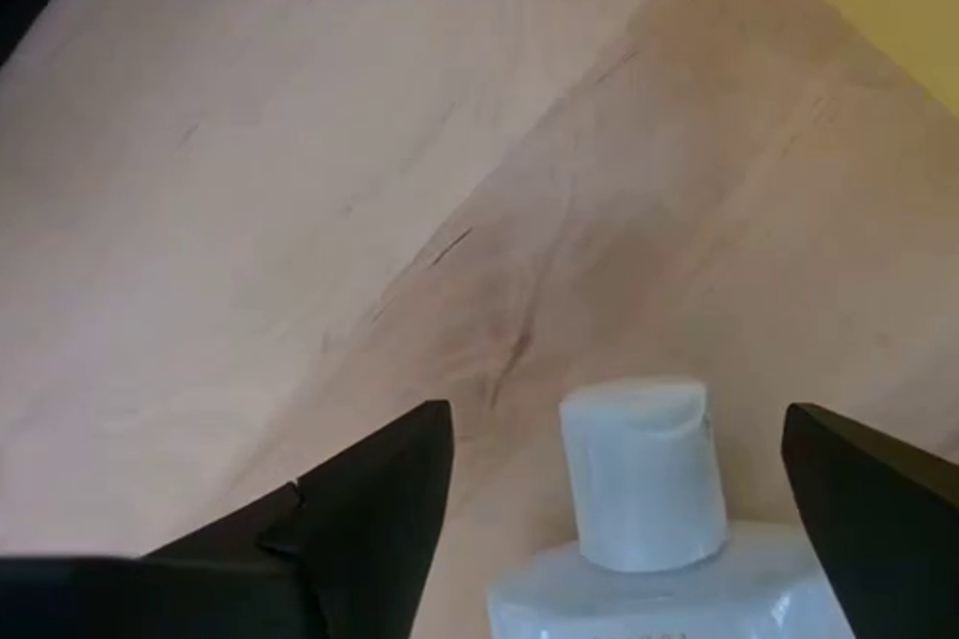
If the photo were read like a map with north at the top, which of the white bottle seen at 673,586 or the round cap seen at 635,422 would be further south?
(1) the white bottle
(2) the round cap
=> (1) the white bottle
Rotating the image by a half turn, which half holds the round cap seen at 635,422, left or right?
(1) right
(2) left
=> (2) left
